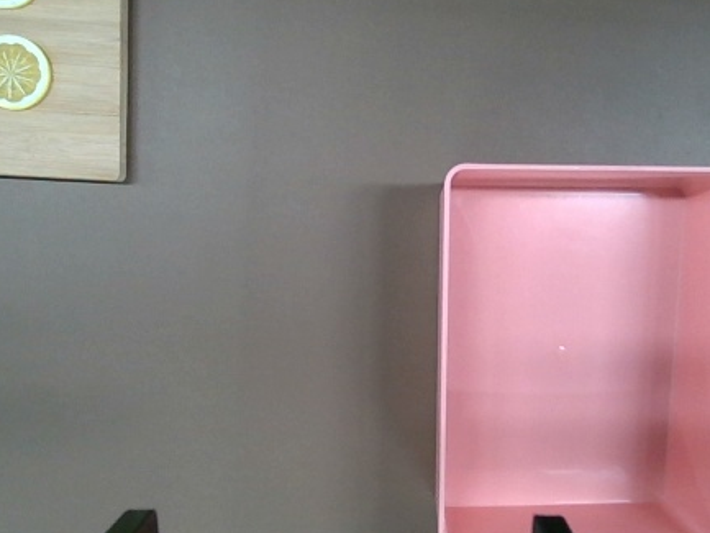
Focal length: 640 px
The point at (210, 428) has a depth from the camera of 22.7 in.
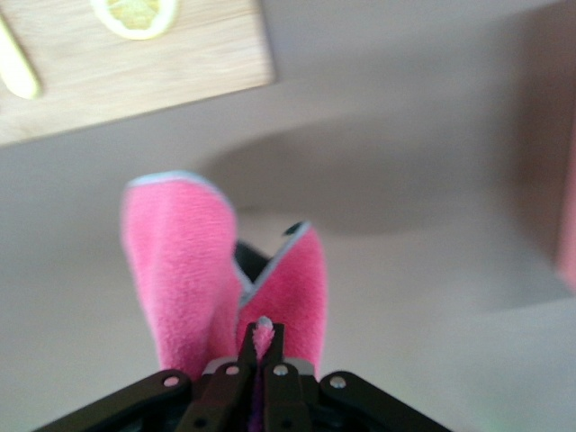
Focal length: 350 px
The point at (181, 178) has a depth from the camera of 7.6 in.
